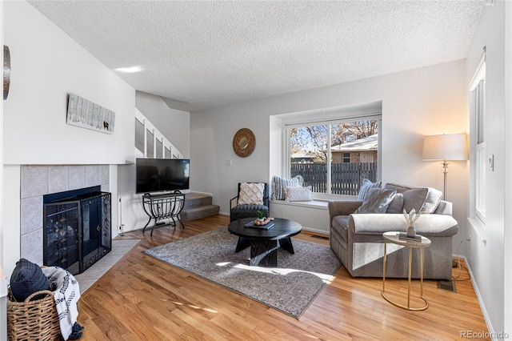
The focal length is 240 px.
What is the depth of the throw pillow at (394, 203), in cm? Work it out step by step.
Opposite edges: (397, 192), (396, 213)
True span ≈ 22.9 cm
Span in the image = √((397 − 396)² + (213 − 192)²) = 21 px
Depth = focal length × true span ÷ span in the image = 240 × 22.9 ÷ 21 = 261.7 cm
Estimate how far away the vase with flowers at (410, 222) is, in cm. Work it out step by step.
Opposite edges: (412, 208), (412, 239)
True span ≈ 26.9 cm
Span in the image = 239 − 208 = 31 px
Depth = focal length × true span ÷ span in the image = 240 × 26.9 ÷ 31 = 208.3 cm
